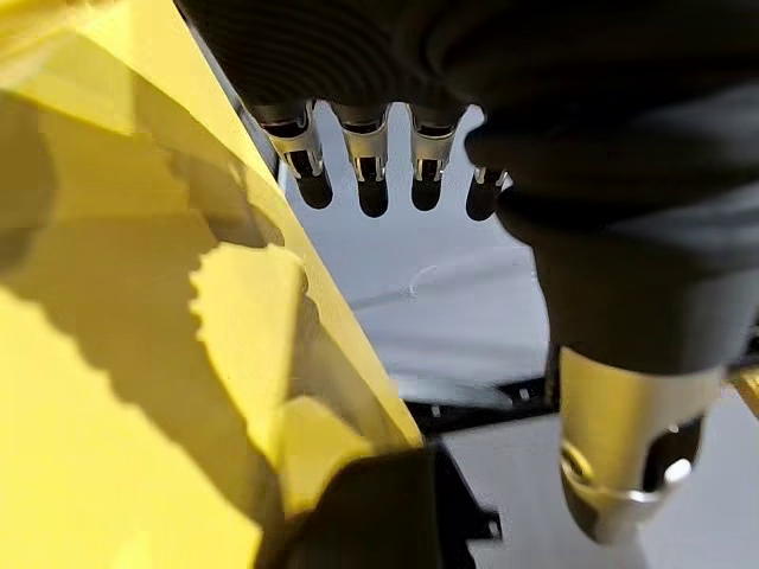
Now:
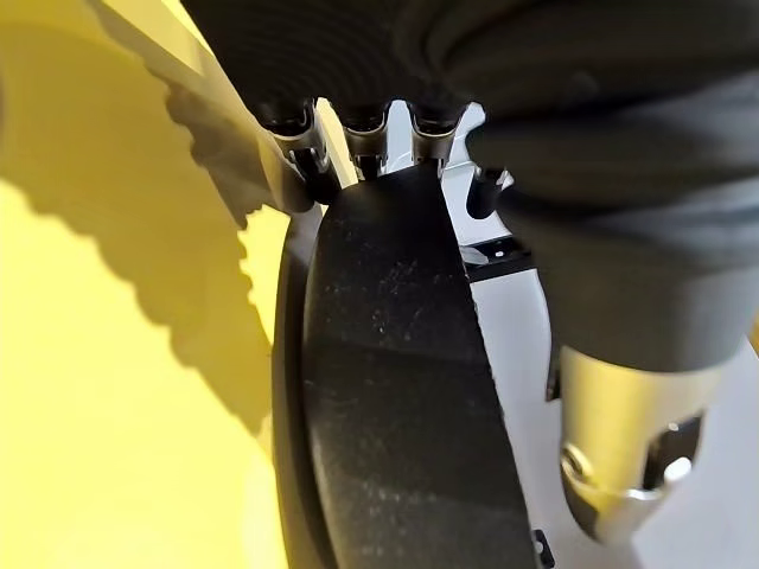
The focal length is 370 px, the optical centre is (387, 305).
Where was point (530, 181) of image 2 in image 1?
on the gripper
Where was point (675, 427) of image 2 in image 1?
on the gripper
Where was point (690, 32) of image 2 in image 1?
on the gripper
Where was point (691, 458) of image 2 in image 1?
on the gripper
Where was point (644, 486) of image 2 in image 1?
on the gripper
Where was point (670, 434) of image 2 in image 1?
on the gripper
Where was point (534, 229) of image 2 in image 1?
on the gripper
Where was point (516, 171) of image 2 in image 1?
on the gripper
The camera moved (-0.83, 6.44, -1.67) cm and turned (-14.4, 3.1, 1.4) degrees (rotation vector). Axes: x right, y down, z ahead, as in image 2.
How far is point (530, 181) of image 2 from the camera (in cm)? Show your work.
In image 1: it moves with the camera, so can't triangulate
Depth ~ 6.1 cm
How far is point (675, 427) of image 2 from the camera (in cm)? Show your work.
In image 1: it moves with the camera, so can't triangulate
Depth ~ 6.9 cm
